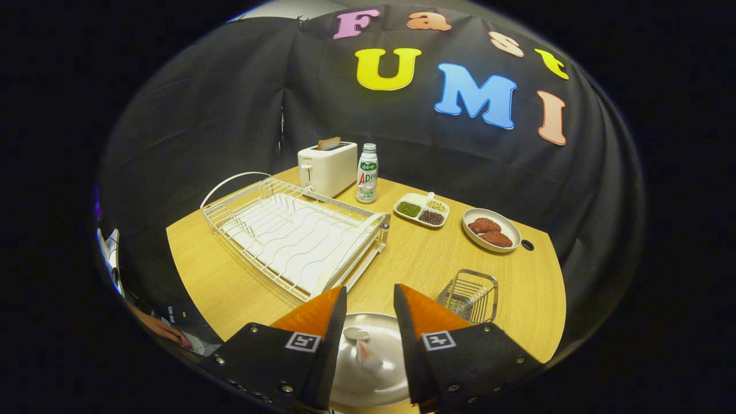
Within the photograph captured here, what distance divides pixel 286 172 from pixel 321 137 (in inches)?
10.85

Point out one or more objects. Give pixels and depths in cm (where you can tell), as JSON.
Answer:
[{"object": "white toaster", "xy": [326, 167], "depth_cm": 49.3}, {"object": "wire basket", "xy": [468, 295]}, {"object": "pot lid", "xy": [362, 344], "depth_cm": 20.2}, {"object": "round wooden table", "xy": [419, 261], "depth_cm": 37.8}, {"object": "dish rack", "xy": [294, 233], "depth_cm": 40.6}, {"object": "bottle", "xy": [367, 174], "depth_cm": 51.4}]

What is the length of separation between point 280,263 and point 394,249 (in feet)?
0.80

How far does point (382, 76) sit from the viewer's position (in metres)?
0.59

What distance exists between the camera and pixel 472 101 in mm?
535

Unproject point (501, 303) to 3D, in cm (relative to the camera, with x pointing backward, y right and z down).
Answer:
(-27.0, 25.4, 20.3)

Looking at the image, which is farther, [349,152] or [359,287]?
[349,152]

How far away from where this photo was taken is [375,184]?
550 mm

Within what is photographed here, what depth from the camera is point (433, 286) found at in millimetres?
320

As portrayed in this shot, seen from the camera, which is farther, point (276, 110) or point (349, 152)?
point (276, 110)

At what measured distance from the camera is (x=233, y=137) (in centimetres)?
65.1

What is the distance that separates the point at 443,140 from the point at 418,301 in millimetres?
744

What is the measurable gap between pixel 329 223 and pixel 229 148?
2.434ft

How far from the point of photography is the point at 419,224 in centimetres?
50.6

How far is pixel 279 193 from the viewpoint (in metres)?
0.57

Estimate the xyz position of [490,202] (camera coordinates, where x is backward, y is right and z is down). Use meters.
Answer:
(-0.726, 0.521, -0.061)

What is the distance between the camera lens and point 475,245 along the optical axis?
439 mm
